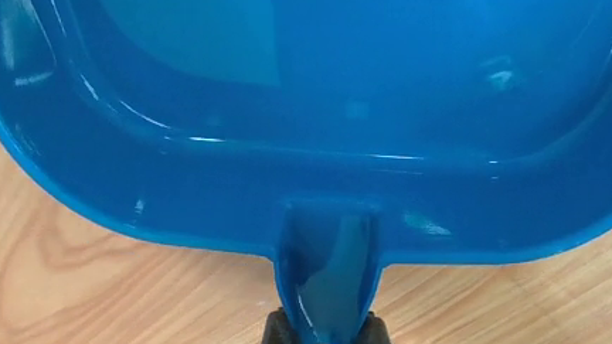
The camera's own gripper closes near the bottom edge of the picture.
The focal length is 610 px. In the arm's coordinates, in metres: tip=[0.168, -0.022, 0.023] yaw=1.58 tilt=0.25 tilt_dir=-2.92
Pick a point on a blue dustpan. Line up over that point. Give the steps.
Blue dustpan: pixel (346, 92)
Going straight down, the gripper lands at: (336, 286)
Gap right in the image ≈ 0.002 m
Gap up in the image ≈ 0.058 m
Image right, in the arm's axes = (cos(yaw), sin(yaw)) = (cos(1.58), sin(1.58)) = (-0.009, 1.000)
Image up, in the arm's axes = (-sin(yaw), cos(yaw)) = (-1.000, -0.009)
Move = gap right * image right + gap up * image up = 0.002 * (-0.009, 1.000) + 0.058 * (-1.000, -0.009) = (-0.058, 0.001) m
New position = tip + move = (0.168, -0.022) + (-0.058, 0.001) = (0.110, -0.021) m
Length of the move = sqrt((-0.058)^2 + 0.001^2) = 0.058 m
Lined up before moving (within 0.02 m)? 0.058 >= 0.02, so no
